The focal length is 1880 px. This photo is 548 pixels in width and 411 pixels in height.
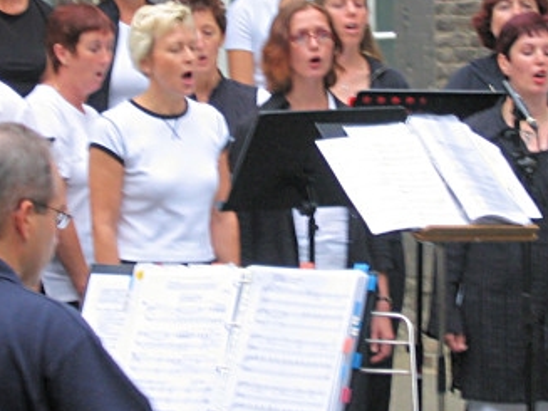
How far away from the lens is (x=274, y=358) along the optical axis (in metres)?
5.13

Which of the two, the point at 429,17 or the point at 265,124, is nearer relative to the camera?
the point at 265,124

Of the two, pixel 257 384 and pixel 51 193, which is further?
pixel 257 384

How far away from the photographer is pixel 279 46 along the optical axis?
739cm

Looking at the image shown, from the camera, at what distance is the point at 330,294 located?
201 inches

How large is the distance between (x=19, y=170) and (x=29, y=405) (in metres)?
0.50

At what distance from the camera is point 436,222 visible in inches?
233

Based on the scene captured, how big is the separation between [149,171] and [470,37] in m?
3.89

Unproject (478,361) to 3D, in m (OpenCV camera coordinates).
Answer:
(0.77, 0.59, 7.12)

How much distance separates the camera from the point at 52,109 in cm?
728

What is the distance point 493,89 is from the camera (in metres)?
7.50

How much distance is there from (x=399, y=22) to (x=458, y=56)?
1.38 ft

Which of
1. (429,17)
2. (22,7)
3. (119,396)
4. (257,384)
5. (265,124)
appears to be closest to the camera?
(119,396)

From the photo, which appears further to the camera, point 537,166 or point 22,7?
point 22,7

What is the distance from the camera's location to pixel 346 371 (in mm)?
5014

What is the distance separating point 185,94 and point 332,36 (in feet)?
2.14

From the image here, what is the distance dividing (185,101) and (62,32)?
1.86ft

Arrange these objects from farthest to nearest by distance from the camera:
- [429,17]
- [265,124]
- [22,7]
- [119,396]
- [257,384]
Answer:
[429,17]
[22,7]
[265,124]
[257,384]
[119,396]

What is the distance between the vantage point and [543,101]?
23.8 ft

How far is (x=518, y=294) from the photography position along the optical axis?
7.10 metres

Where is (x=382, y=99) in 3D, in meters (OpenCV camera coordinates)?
(0.39, -0.38, 6.73)

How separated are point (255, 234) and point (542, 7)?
157 cm

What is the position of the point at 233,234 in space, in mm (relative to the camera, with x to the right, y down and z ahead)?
(-154, 109, 7214)
